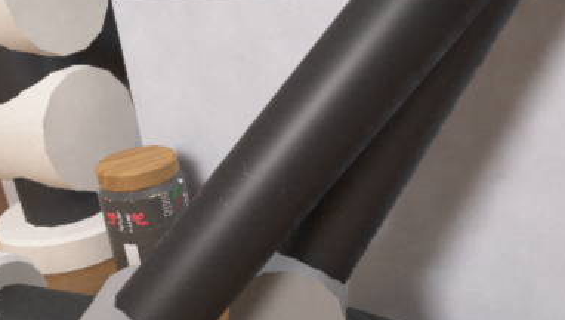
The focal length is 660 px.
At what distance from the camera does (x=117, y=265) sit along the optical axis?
0.50 metres

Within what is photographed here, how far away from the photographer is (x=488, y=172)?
1.204ft

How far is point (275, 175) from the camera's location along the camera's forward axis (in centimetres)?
25.6

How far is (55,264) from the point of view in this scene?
56.0 centimetres

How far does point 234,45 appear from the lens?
0.45 metres

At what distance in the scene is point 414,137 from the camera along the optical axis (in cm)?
27.6

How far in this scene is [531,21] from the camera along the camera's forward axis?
1.069 ft
